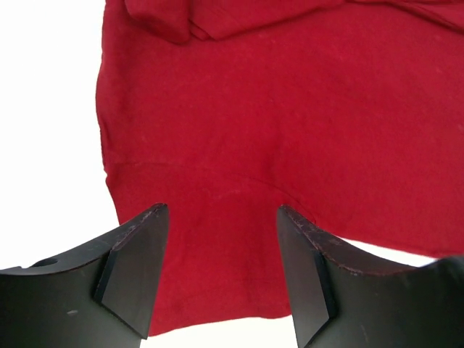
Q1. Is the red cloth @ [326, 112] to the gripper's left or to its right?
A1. right

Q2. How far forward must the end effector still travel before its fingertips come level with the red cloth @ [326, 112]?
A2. approx. 13.2 cm

